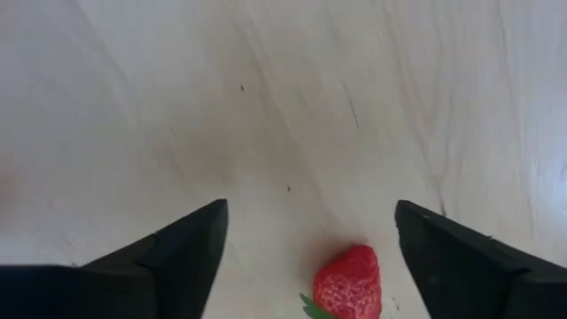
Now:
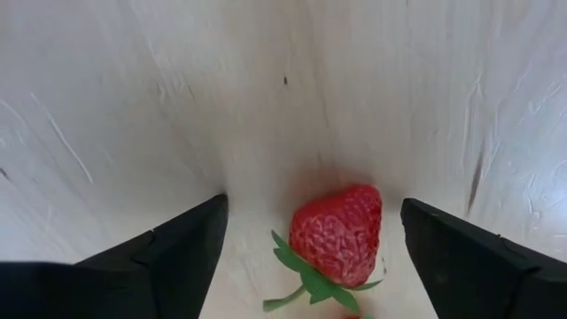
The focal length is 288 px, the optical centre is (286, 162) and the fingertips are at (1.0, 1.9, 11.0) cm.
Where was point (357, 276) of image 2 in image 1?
[368, 316]
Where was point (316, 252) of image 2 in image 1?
[333, 304]
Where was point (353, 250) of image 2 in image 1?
[361, 297]
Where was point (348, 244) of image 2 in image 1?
[355, 293]
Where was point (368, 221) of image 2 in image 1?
[369, 273]
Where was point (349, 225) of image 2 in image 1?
[354, 279]
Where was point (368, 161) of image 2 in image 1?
[359, 222]
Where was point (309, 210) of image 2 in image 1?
[323, 273]
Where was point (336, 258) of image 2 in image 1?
[348, 306]
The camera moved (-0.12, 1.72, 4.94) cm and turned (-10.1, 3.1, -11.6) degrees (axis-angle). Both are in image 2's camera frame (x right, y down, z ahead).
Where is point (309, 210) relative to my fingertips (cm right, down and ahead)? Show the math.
Match in image 1: (323, 273)
Lens distortion: too large to triangulate
Depth by eye ~ 10.2 cm
Right of the camera = (x - centre x) * depth / focal length = (309 - 286) * 10.2 / 288 = 0.8 cm
Down from the camera = (y - centre y) * depth / focal length = (210 - 162) * 10.2 / 288 = 1.7 cm
From the fingertips = (right, down, depth) - fingertips = (0.8, 1.7, 10.2) - (1.0, 1.9, 11.0) = (-0.2, -0.2, -0.8) cm
Is that point where the fingertips would close? yes
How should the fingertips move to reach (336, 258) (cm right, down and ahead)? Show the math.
Match in image 1: (348, 306)
Lens distortion: too large to triangulate
Depth by eye ~ 10.0 cm
Right of the camera = (x - centre x) * depth / focal length = (336 - 286) * 10.0 / 288 = 1.7 cm
Down from the camera = (y - centre y) * depth / focal length = (258 - 162) * 10.0 / 288 = 3.3 cm
From the fingertips = (right, down, depth) - fingertips = (1.7, 3.3, 10.0) - (1.0, 1.9, 11.0) = (0.7, 1.4, -1.0) cm
Is that point where the fingertips would close? maybe
